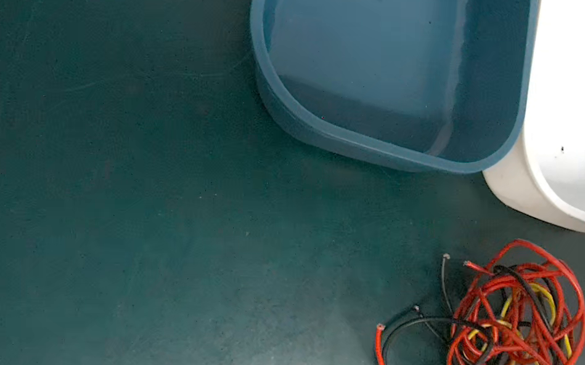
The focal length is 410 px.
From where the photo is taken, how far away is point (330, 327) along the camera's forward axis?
0.256 m

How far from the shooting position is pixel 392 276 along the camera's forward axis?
26.9 centimetres

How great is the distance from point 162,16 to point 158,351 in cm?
17.5

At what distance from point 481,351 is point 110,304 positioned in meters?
0.219

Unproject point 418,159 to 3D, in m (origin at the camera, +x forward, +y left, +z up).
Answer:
(0.212, -0.068, 0.012)

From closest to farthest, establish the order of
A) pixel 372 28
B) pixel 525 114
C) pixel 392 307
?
pixel 525 114
pixel 392 307
pixel 372 28

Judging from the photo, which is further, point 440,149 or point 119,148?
point 440,149

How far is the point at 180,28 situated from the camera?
0.868ft

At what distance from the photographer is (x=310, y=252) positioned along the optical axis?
0.854 ft

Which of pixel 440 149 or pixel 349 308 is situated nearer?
pixel 349 308

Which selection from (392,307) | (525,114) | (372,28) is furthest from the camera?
(372,28)

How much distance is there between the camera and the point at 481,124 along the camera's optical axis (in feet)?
0.853

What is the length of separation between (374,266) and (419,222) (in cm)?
4.5

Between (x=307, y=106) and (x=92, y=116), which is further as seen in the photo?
(x=307, y=106)

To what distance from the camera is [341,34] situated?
0.925 ft

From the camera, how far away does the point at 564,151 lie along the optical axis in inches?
12.37

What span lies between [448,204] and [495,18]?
12.4cm

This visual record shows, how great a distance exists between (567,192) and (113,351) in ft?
1.099

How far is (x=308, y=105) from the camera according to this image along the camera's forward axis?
27.0cm

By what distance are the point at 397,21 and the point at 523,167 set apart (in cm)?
13.0

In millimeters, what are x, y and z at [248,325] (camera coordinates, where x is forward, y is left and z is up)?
(247, 23, -79)

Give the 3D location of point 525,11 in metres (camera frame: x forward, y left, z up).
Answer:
(0.246, -0.147, 0.101)

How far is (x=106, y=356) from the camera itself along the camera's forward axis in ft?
0.758
